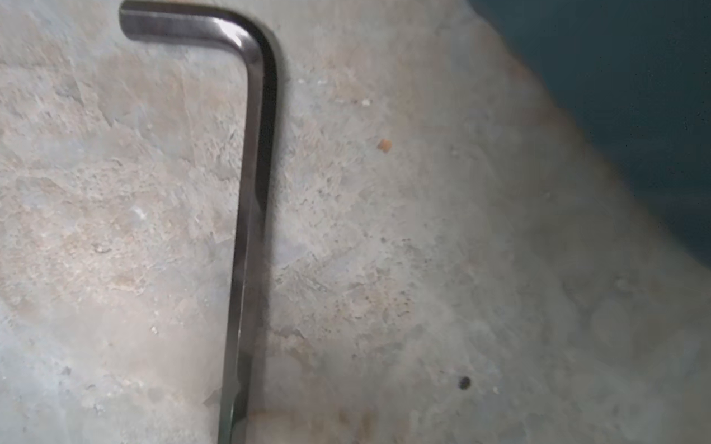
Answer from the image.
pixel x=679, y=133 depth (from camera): 0.121 m.
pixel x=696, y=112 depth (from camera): 0.122 m.
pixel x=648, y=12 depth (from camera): 0.120 m.
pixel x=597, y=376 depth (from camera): 0.125 m.
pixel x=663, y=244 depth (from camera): 0.126 m.
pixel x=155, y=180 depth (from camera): 0.102 m.
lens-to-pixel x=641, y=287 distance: 0.126 m.
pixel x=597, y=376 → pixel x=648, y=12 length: 0.092 m.
